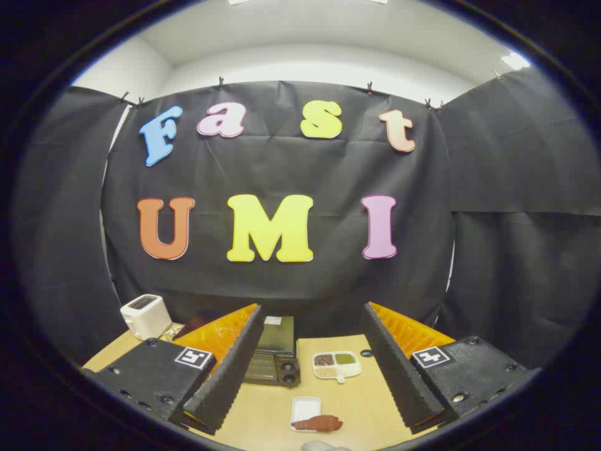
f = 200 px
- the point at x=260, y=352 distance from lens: 397 millimetres
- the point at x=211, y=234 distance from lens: 795 millimetres
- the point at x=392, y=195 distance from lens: 813 millimetres
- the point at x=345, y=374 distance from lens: 450 millimetres
